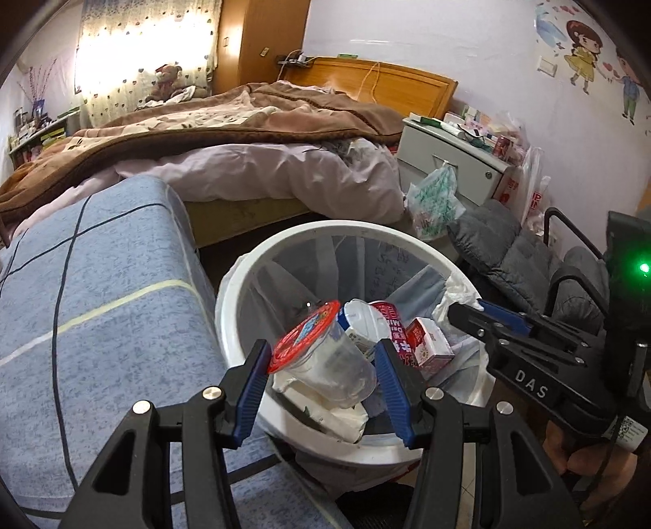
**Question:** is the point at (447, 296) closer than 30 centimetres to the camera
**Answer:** yes

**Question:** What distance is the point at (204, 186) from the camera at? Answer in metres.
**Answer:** around 0.495 metres

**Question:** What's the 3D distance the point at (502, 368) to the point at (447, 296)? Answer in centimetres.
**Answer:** around 9.2 centimetres

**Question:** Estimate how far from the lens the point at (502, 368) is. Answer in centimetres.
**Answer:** around 9.4 centimetres

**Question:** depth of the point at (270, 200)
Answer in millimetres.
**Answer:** around 646 millimetres

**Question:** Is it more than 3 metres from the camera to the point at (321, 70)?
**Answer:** no

